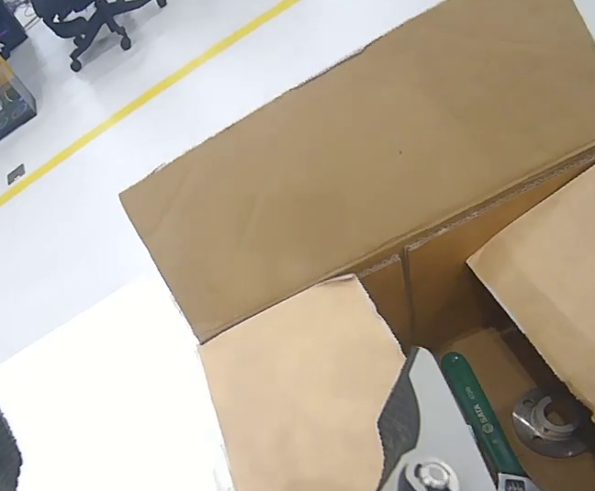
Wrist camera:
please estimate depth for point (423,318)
approximately 392 millimetres
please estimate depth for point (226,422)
approximately 268 millimetres
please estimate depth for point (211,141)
approximately 313 millimetres
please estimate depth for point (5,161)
approximately 2315 millimetres
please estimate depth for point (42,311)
approximately 1490 millimetres
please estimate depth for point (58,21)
approximately 2590 millimetres
